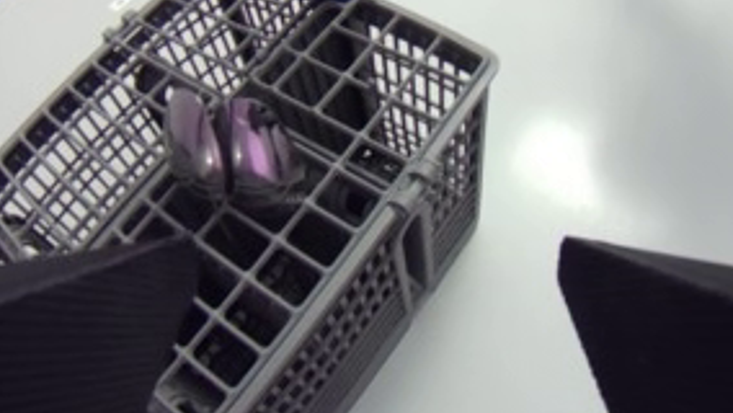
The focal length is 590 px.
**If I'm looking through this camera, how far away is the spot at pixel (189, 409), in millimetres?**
157 millimetres

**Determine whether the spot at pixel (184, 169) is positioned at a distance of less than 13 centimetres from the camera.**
no

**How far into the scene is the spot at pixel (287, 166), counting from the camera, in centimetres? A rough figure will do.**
17 centimetres

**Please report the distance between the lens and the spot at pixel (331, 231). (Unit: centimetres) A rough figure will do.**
18 centimetres

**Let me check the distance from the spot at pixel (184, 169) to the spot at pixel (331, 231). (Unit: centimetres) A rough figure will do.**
5 centimetres

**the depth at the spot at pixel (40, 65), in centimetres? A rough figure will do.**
40 centimetres

